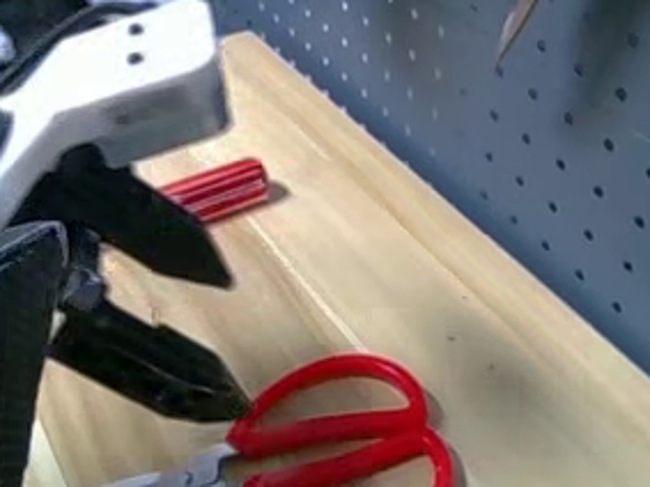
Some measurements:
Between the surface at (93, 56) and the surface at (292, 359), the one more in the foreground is the surface at (93, 56).
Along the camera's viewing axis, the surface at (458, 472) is 36 centimeters out.
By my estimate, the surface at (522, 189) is 46 centimeters from the camera.
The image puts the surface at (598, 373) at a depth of 40 centimeters.
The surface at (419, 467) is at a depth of 36 centimeters.
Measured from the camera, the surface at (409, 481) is 35 centimeters away.
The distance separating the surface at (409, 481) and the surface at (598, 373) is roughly 10 centimeters.
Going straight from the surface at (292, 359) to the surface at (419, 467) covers 8 centimeters.
